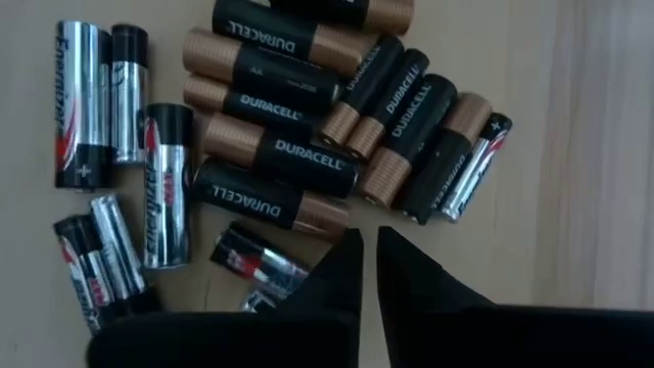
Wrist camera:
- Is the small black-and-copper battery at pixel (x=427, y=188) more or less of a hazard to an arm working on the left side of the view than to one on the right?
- less
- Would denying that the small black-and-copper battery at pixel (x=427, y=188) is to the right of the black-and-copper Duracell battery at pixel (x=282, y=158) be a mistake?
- yes
